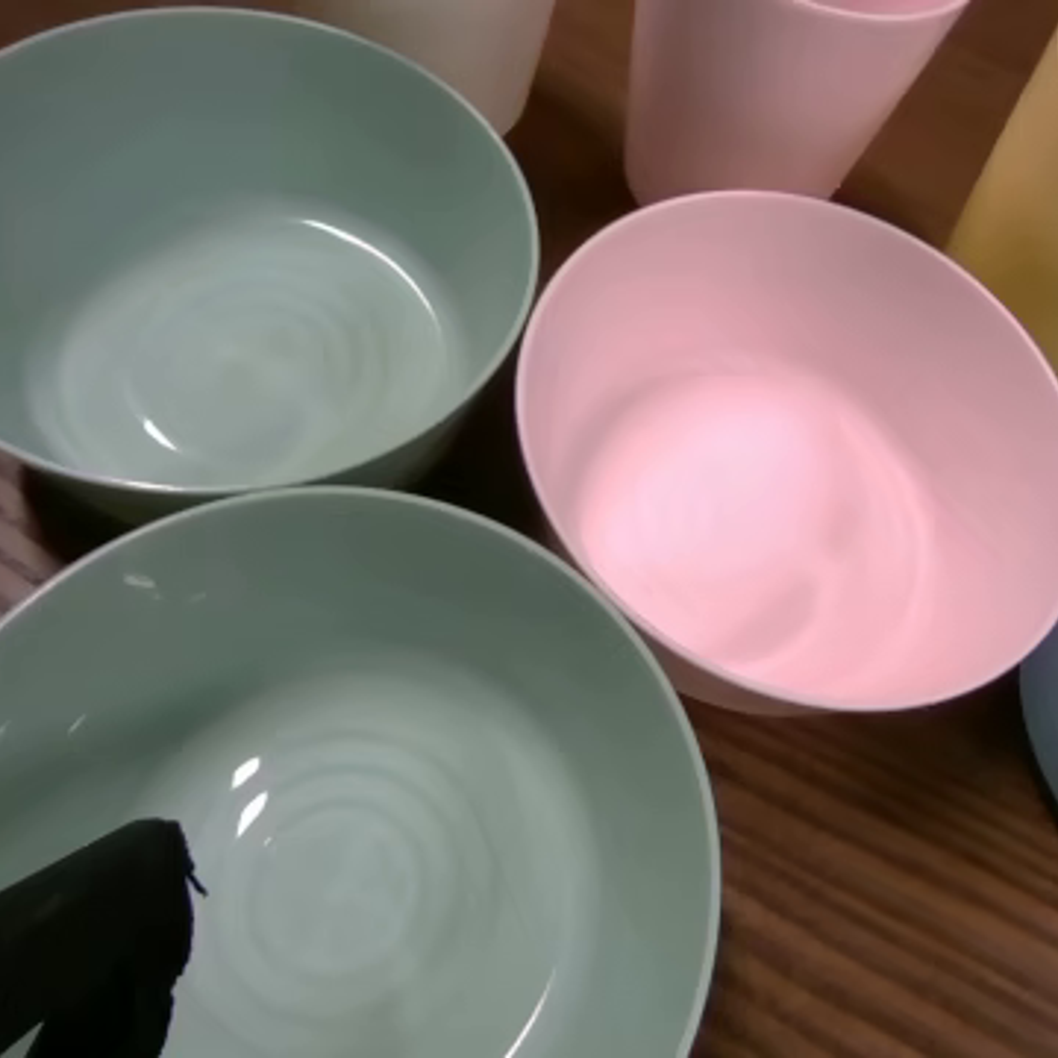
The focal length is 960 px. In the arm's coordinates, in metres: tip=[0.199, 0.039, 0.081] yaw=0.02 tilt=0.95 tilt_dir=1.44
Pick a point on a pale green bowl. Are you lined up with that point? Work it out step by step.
Pale green bowl: at (321, 674)
Going straight down, the gripper lands at: (539, 939)
Offset right in the picture ≈ -0.047 m
Offset up in the picture ≈ 0.048 m
Picture right, in the arm's axes = (cos(yaw), sin(yaw)) = (cos(0.02), sin(0.02)) = (1.000, 0.020)
Picture up, in the arm's axes = (-sin(yaw), cos(yaw)) = (-0.020, 1.000)
Move = offset right × picture right + offset up × picture up = -0.047 × (1.000, 0.020) + 0.048 × (-0.020, 1.000) = (-0.048, 0.047) m
Target = tip + move = (0.199, 0.039) + (-0.048, 0.047) = (0.151, 0.086) m
Distance to move = √((-0.048)² + 0.047²) = 0.067 m
Lined up (within 0.02 m)? 0.067 ≥ 0.02, so no
